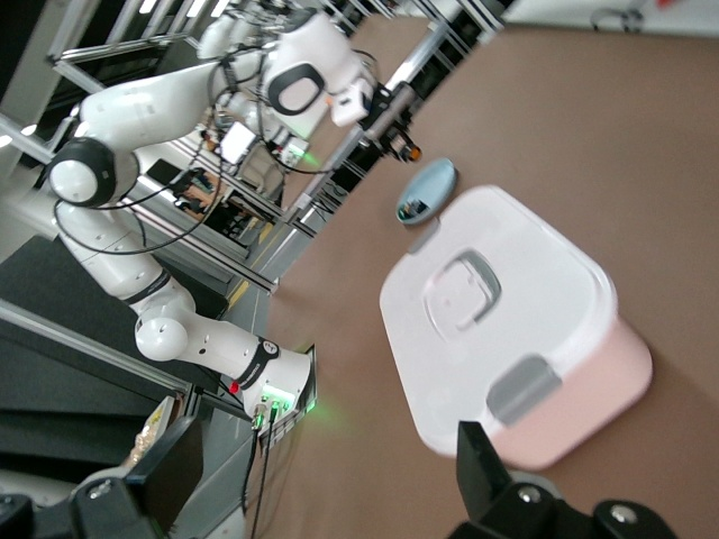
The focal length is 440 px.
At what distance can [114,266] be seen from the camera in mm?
776

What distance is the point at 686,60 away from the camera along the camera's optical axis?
64.0 centimetres

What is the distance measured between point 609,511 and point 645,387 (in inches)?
16.29

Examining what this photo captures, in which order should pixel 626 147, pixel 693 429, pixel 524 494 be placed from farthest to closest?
pixel 626 147 > pixel 693 429 > pixel 524 494

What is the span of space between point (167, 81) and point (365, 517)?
725 millimetres

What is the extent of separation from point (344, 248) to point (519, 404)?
97.3 centimetres

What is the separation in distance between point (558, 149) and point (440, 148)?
432mm

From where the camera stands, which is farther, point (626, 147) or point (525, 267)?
point (626, 147)

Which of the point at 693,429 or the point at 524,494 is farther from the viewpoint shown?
the point at 693,429

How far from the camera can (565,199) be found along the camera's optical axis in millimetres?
683

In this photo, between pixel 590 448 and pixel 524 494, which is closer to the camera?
pixel 524 494

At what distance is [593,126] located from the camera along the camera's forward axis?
722 mm

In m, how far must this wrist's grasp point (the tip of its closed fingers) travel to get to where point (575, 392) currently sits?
0.310

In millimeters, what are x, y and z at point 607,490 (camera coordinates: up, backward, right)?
(-213, -419, 239)

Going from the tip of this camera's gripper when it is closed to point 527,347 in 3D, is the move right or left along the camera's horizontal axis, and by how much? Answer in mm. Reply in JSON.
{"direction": "right", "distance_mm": 162}

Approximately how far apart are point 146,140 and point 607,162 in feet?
2.358

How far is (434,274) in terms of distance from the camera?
0.571 metres

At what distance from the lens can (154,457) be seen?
0.390 ft

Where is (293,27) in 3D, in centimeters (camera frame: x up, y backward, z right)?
(36.5, -64.6, -10.2)

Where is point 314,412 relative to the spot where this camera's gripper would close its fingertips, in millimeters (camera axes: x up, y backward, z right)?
(-246, -774, -93)

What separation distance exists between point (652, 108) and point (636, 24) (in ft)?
0.840

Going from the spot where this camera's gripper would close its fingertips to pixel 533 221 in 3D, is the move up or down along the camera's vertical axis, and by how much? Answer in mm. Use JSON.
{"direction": "up", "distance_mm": 114}

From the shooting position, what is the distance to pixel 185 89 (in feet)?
2.167

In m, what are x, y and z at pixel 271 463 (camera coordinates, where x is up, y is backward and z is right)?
(-0.429, -0.968, -0.203)

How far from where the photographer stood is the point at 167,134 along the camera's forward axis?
0.681m

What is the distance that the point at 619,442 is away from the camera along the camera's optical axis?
1.420 ft

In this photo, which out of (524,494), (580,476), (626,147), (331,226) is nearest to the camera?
(524,494)
